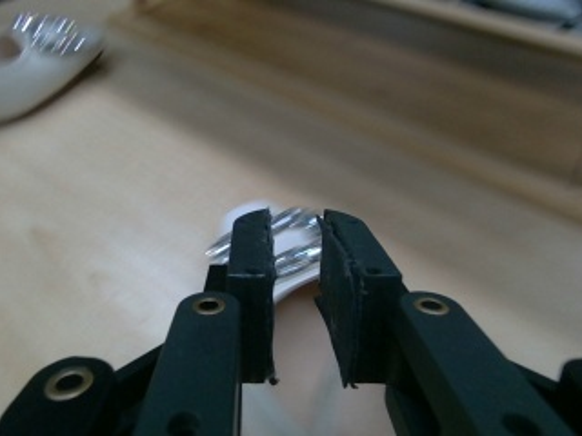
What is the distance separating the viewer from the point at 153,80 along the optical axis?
0.354 metres

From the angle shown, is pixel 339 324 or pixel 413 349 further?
pixel 339 324

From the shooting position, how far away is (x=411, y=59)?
38.3cm

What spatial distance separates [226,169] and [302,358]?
143 mm

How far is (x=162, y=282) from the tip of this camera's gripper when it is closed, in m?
0.129

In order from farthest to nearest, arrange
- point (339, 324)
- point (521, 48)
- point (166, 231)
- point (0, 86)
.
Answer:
point (521, 48), point (0, 86), point (166, 231), point (339, 324)

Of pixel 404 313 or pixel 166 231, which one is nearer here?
pixel 404 313

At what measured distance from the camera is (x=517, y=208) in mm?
261

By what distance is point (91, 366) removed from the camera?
0.058m

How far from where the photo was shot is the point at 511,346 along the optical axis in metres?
0.201

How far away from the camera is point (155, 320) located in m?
0.201

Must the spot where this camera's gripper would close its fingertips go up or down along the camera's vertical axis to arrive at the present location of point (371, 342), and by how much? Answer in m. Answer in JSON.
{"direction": "down", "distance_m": 0.019}

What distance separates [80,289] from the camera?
0.691 feet

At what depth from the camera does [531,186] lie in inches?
10.35

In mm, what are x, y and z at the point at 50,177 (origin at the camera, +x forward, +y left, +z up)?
(267, 171, 29)

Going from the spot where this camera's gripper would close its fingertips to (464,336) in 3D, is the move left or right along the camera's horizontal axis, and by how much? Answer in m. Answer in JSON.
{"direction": "right", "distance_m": 0.027}

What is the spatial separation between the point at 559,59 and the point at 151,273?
1.344 ft

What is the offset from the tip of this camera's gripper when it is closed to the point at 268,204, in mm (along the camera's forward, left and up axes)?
(144, 15, 15)

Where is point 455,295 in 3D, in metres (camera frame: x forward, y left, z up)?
(0.218, -0.087, -0.041)

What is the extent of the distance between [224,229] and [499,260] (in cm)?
16.0

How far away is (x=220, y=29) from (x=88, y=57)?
14.4 centimetres

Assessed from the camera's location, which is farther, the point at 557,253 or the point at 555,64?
the point at 555,64

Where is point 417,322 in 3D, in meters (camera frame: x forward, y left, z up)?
(0.068, -0.021, -0.018)

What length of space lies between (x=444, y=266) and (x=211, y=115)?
20.8 cm

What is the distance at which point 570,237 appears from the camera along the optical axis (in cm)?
24.7

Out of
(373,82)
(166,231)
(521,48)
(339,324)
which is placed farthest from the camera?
(521,48)

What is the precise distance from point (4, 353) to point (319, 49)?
1.164 feet
